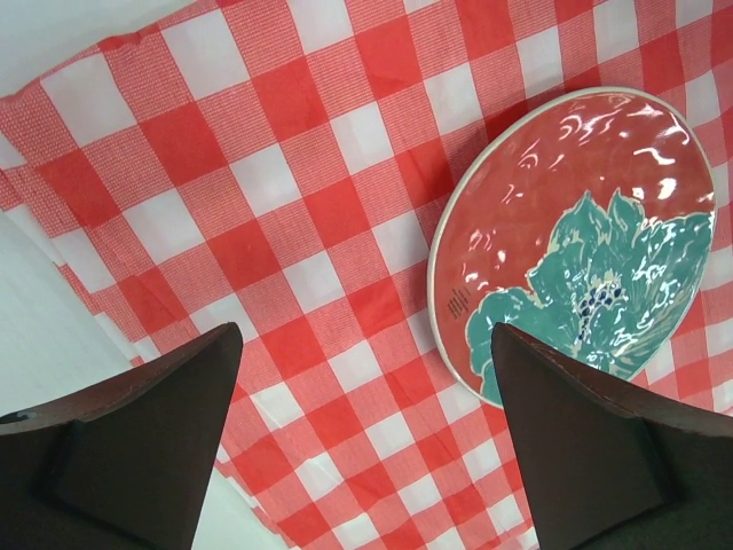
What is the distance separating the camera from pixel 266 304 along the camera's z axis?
0.260m

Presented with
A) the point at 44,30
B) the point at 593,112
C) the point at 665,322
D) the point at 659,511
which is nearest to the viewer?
the point at 659,511

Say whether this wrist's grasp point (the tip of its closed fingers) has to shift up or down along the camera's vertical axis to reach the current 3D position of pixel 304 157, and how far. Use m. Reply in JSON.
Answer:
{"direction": "up", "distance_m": 0.083}

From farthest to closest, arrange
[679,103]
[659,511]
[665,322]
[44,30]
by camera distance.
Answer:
[665,322], [679,103], [44,30], [659,511]

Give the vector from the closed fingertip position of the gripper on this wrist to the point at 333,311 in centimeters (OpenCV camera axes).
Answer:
(-2.0, 0.0, 12.4)

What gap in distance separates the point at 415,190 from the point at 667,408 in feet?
0.654

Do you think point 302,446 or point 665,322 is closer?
point 302,446

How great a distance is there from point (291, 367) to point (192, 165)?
0.426 feet

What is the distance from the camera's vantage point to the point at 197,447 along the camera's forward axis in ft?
0.374

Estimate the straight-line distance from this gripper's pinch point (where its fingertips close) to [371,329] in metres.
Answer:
0.135

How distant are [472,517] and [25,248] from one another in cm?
36.0

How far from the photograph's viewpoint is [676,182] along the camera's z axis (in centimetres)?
29.6

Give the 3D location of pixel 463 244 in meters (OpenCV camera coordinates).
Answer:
(0.056, -0.022, 0.268)

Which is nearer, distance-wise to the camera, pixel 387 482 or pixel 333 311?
pixel 333 311

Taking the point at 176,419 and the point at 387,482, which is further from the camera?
the point at 387,482

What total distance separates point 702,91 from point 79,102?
0.364 m

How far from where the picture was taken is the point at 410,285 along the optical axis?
281mm

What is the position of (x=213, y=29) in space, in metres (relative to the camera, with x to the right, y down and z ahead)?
(-0.070, -0.114, 0.201)

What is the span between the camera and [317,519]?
32.0 centimetres

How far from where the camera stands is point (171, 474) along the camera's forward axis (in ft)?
0.326

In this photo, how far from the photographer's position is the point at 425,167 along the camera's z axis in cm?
25.8

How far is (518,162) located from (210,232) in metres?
0.176

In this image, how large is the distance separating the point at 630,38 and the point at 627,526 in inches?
11.56

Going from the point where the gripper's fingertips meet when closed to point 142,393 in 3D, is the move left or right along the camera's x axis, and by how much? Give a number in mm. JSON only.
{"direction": "left", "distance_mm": 43}

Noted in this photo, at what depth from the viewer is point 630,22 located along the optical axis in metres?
0.265

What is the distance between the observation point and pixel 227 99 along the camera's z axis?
21.4cm

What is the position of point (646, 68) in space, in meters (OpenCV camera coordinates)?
(0.173, -0.133, 0.277)
